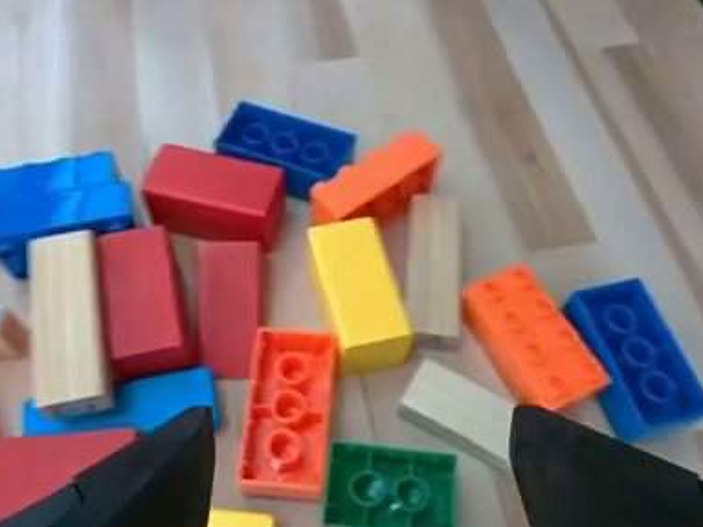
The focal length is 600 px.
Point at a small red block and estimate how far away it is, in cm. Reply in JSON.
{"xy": [213, 195], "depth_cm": 26.7}
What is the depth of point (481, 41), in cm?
36.2
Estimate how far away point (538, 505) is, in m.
0.096
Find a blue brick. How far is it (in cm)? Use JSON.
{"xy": [151, 399], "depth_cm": 23.8}
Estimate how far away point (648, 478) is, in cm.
7.4
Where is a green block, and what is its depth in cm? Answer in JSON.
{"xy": [393, 483], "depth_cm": 22.3}
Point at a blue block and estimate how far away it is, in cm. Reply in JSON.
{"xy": [654, 401], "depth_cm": 23.4}
